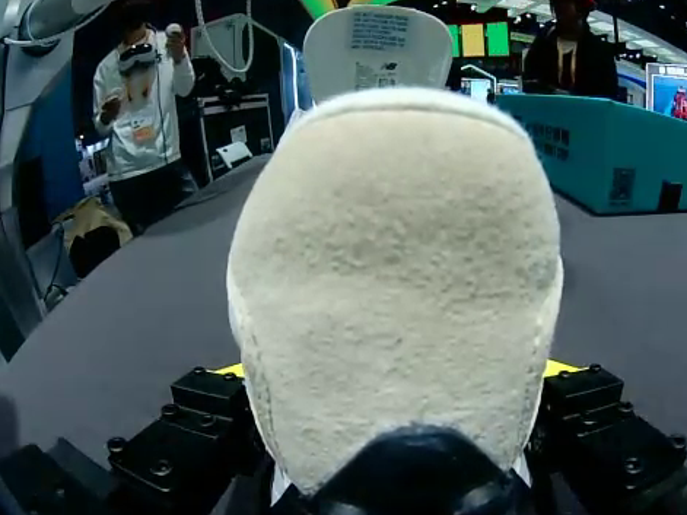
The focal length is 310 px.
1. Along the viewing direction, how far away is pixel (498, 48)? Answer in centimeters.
458.3 centimeters
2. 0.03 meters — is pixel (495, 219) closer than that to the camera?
No
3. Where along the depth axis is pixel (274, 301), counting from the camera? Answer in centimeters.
5.9 centimeters
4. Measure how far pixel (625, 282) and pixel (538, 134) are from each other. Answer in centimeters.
32.1 centimeters
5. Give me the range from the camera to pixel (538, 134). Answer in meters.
0.384 meters
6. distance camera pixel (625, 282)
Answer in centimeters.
16.2 centimeters
